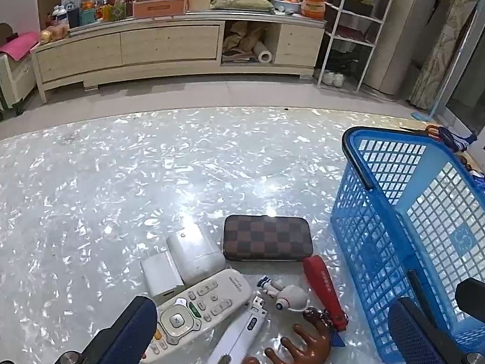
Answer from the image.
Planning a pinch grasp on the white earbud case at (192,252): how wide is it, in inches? 2.0 in
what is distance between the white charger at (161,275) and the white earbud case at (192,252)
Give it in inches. 1.7 in
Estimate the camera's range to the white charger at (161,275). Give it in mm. 273 mm
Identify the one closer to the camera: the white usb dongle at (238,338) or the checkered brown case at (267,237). the white usb dongle
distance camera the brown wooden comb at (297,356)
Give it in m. 0.257 m
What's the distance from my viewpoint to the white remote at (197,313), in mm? 256 mm
